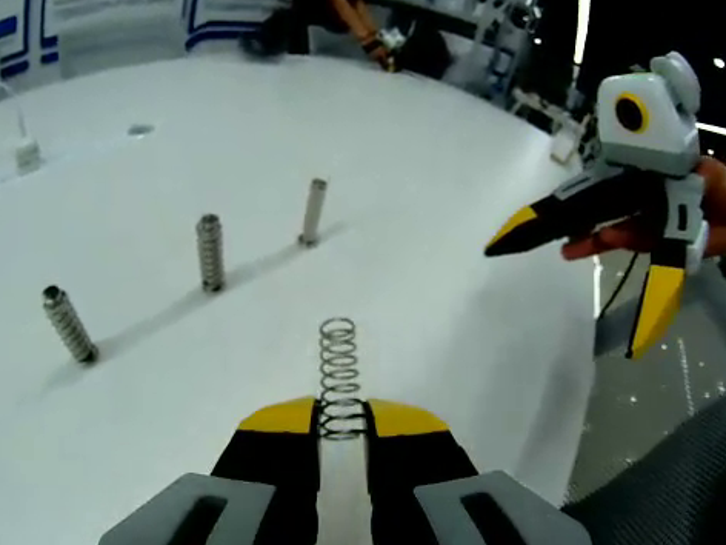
<question>Quick one: depth of point [377, 253]? (Unit: mm) Return JSON.</question>
<answer>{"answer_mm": 285}</answer>
<question>What depth would a depth sensor at the camera report for point [459, 425]? (Unit: mm) Return JSON.</question>
<answer>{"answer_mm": 183}</answer>
<question>How far does point [560, 96] lie from the point of view of this shot? (Unit: mm) Return JSON.</question>
<answer>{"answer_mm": 4621}</answer>
<question>Given point [537, 185] and point [189, 114], return the one farther from the camera. Return JSON.</question>
<answer>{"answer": "point [537, 185]"}</answer>
<question>How far from the camera would you say point [337, 3] is? (Unit: mm) Return JSON.</question>
<answer>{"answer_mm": 1024}</answer>
<question>For the log: distance between point [459, 425] and point [537, 185]? (Unit: mm) Return JSON.</question>
<answer>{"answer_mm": 567}</answer>
<question>Camera distance of point [69, 310]? (Unit: mm) Return JSON.</question>
<answer>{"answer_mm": 112}</answer>
<question>How far would I have to move to get from point [377, 253] to point [560, 96] in a straight line? (Unit: mm) Return JSON.</question>
<answer>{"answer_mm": 6547}</answer>
